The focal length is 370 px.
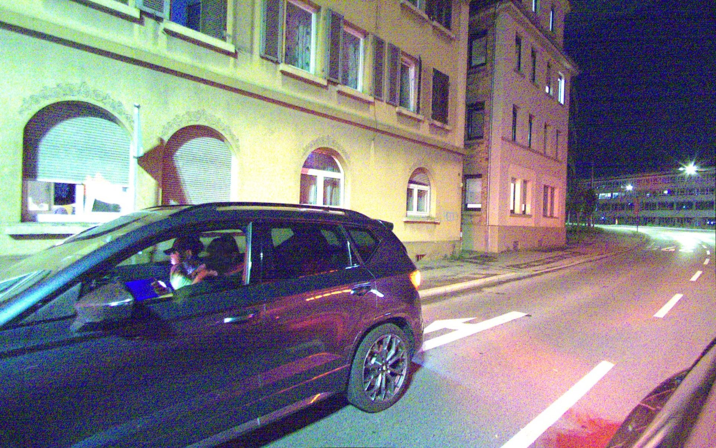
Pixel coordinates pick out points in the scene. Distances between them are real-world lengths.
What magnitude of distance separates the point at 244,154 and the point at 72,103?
9.28ft

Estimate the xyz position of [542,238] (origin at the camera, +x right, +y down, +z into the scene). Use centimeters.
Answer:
(971, 94, 1903)

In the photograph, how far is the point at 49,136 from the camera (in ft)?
18.2

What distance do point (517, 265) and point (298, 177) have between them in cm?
777

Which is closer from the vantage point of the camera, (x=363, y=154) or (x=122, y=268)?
(x=122, y=268)

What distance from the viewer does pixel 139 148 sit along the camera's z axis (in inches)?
224

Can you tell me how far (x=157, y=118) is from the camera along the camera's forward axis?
6.40 m

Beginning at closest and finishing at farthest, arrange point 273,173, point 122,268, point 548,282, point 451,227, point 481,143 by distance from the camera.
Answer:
point 122,268 → point 273,173 → point 548,282 → point 451,227 → point 481,143

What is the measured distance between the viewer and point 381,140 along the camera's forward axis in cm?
1042

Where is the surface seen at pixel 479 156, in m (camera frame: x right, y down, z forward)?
(5.55, -2.69, 16.34)

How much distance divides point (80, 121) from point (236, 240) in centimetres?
499

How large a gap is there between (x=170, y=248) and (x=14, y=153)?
4.03m

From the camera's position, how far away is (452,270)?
10.0 m

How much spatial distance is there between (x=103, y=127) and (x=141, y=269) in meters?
4.07

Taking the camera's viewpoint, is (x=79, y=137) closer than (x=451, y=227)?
Yes

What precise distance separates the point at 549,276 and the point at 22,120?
11487mm

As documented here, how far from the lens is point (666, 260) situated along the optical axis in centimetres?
1428

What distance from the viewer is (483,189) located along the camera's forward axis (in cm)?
1623

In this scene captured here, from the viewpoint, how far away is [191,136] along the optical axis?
7017mm

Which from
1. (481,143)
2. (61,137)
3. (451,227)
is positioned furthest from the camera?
(481,143)

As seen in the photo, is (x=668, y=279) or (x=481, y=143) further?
(x=481, y=143)

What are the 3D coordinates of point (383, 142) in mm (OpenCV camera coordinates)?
(867, -2110, 10489)

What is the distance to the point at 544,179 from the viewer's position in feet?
62.7
